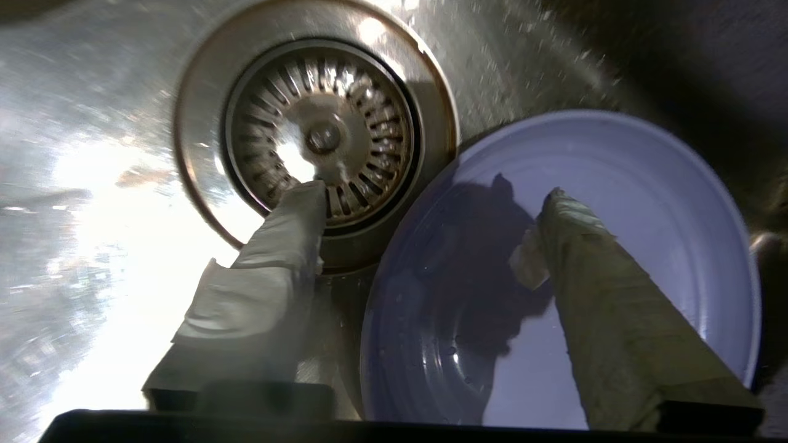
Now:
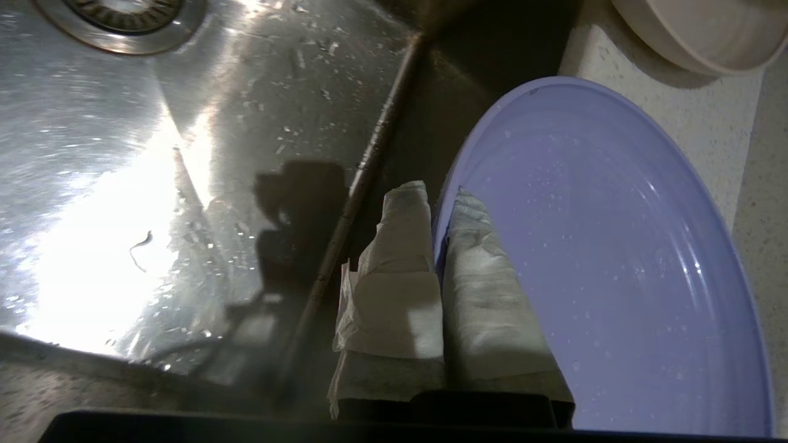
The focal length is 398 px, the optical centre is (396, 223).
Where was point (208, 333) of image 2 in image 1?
out of view
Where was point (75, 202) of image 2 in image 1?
out of view
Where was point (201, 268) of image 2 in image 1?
out of view
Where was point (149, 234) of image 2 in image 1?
out of view
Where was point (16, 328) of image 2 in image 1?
out of view
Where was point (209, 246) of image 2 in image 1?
out of view
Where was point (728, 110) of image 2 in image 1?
out of view
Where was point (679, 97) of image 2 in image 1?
out of view
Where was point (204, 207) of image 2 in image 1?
out of view
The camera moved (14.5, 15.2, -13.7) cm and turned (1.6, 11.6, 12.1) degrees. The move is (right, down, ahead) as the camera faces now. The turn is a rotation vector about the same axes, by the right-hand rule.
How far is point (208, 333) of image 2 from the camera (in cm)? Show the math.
Match in image 1: out of view, so can't triangulate
Estimated depth ≈ 31.4 cm
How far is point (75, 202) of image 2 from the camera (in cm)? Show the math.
Match in image 1: out of view, so can't triangulate
Estimated depth ≈ 28.5 cm
